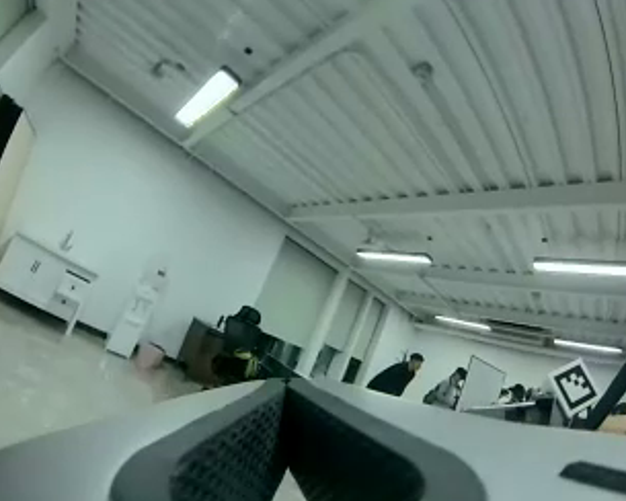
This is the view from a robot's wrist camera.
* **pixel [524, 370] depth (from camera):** 4.99 m
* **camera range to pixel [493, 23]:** 1.39 m
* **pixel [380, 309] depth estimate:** 6.44 m
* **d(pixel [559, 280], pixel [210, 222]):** 4.88 m
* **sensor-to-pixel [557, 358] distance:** 4.68 m
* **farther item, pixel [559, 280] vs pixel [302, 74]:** pixel [559, 280]
